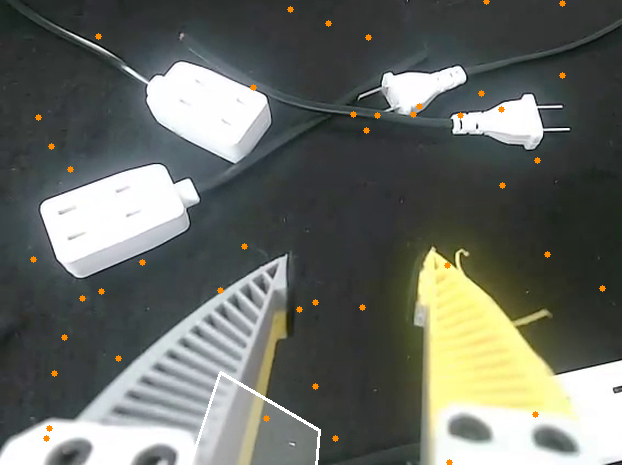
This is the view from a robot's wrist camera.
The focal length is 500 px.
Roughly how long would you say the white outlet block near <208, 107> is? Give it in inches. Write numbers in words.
two inches
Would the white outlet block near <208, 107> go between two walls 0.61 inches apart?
no
